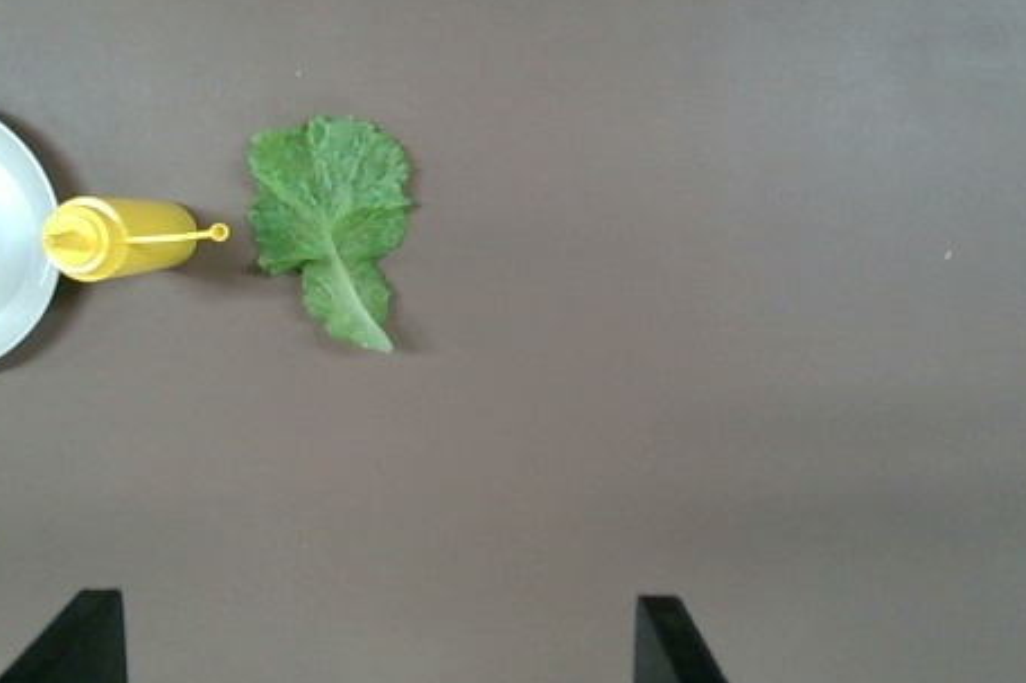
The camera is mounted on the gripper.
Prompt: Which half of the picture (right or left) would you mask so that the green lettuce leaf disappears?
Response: left

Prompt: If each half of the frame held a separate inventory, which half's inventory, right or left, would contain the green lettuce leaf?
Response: left

